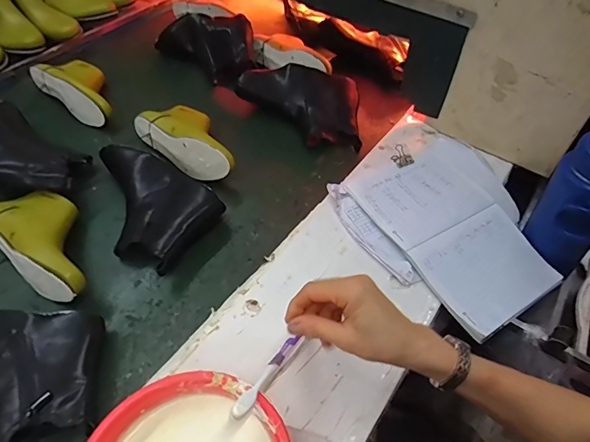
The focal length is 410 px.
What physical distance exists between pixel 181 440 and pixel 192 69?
81.2 cm

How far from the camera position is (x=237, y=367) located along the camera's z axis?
491 millimetres

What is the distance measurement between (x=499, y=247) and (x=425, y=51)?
0.365 meters

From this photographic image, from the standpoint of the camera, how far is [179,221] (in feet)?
2.026

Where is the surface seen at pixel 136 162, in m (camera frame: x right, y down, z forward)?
(-0.261, -0.098, 0.701)

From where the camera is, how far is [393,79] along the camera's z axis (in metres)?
0.929

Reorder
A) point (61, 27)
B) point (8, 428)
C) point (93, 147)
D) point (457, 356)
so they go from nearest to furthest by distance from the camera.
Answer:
point (457, 356), point (8, 428), point (93, 147), point (61, 27)

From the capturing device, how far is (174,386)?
0.426 meters

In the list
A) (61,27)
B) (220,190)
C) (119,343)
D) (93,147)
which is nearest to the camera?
(119,343)

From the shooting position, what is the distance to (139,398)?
0.415 meters

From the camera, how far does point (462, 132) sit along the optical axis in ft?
2.458

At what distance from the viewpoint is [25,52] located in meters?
0.940

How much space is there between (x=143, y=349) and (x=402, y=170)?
0.484 m

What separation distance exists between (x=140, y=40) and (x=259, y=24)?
0.319m

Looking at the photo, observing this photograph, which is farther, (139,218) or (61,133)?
(61,133)

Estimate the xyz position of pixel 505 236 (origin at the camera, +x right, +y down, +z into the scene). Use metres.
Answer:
(0.339, 0.026, 0.630)

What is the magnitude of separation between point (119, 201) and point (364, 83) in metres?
0.571

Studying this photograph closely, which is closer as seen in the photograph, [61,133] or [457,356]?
[457,356]

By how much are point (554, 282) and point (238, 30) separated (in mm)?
803

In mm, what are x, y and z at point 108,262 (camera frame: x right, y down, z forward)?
(-280, 63, 642)

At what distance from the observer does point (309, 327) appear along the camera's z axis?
405 mm

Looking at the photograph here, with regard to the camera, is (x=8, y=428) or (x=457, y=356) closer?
(x=457, y=356)

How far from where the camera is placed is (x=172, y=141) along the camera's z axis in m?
0.731
